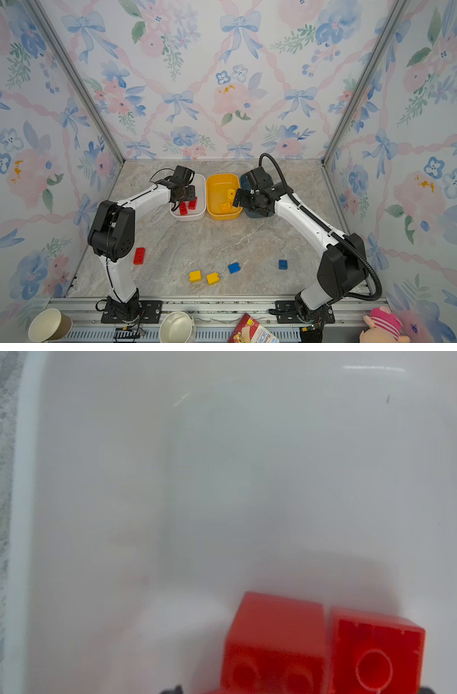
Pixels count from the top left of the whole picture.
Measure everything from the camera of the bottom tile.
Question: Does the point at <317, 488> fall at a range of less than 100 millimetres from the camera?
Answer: No

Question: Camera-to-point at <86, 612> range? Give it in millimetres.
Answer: 132 millimetres

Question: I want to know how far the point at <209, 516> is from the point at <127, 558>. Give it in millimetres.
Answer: 34 millimetres

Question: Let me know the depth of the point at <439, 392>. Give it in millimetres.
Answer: 146 millimetres

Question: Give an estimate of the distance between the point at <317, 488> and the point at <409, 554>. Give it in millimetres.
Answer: 46 millimetres

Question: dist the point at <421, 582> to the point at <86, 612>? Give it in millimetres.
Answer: 123 millimetres

